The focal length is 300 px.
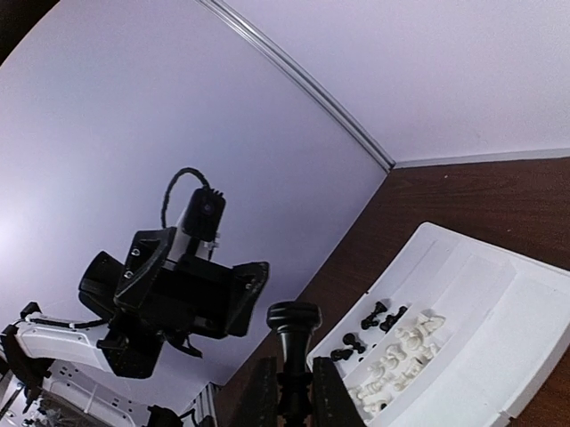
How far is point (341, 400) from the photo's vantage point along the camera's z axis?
67 millimetres

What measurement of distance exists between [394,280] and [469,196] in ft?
0.603

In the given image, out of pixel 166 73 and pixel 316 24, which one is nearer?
pixel 316 24

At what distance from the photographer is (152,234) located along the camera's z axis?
0.220m

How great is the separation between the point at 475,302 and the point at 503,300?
38 mm

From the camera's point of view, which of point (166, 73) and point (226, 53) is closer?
point (166, 73)

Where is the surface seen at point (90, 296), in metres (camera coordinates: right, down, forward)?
(-0.220, 0.095, 0.276)

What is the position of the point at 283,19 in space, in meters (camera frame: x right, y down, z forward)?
(-0.012, -0.398, 0.541)

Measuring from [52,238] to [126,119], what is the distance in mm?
316

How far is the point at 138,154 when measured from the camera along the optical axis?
58.3 centimetres

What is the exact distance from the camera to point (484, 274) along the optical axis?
31.1 centimetres

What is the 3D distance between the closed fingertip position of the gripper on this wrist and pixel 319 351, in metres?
0.361

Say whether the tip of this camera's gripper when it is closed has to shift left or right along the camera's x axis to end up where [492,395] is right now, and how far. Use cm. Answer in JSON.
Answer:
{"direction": "right", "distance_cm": 19.3}

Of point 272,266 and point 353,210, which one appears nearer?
point 272,266

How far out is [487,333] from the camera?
258mm

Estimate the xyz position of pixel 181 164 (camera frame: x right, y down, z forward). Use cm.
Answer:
(-23.1, -10.0, 61.3)

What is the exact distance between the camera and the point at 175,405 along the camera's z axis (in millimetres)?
648

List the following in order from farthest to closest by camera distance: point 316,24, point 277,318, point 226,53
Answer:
point 226,53, point 316,24, point 277,318

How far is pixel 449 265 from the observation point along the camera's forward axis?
14.52 inches

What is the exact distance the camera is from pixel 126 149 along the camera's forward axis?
1.881 ft

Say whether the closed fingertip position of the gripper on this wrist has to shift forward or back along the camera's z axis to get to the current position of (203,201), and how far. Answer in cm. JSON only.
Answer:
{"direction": "forward", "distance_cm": 20.4}

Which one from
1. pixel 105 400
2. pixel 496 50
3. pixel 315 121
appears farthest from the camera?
pixel 315 121

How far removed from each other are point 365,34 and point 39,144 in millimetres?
706

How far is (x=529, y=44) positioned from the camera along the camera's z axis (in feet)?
0.819

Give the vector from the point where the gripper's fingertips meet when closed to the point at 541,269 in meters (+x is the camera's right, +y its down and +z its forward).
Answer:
(0.246, 0.003, 0.130)

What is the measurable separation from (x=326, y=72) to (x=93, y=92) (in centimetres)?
52.1

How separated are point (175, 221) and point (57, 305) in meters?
0.365
